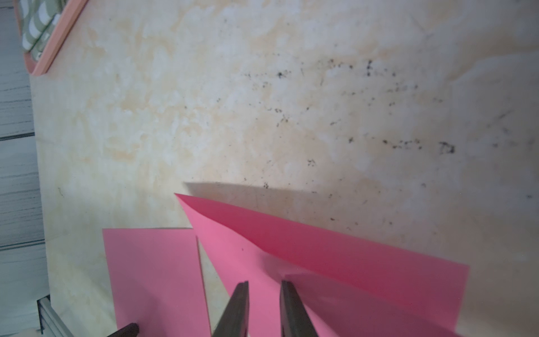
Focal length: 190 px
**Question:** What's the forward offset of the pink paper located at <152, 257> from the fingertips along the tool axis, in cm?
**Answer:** 7.7

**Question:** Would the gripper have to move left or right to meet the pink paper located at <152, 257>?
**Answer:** left

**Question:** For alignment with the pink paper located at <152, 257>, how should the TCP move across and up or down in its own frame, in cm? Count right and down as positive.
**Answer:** -11.9, 6.9

